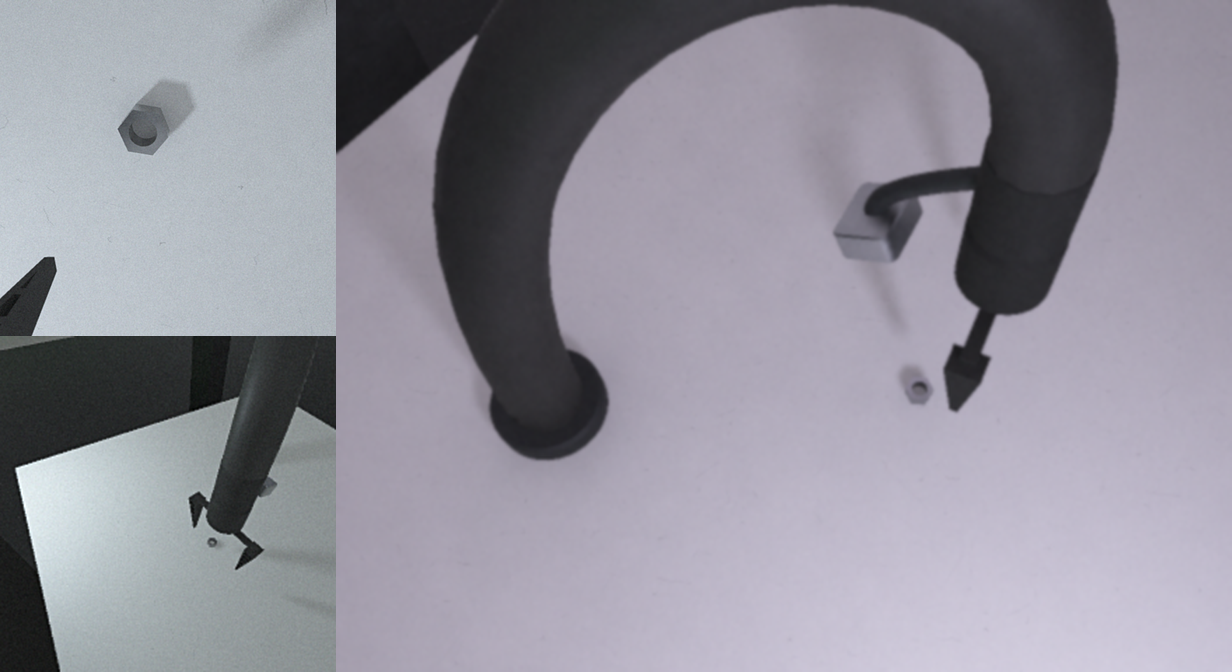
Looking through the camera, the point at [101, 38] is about 153 millimetres away.
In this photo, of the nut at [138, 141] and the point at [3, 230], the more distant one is the point at [3, 230].
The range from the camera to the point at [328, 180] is 173 millimetres.
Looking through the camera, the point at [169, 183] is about 180 millimetres away.
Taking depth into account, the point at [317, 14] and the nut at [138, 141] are 89 millimetres apart.
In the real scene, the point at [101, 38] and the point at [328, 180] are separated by 122 millimetres, point to point.
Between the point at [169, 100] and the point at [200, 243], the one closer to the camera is the point at [169, 100].
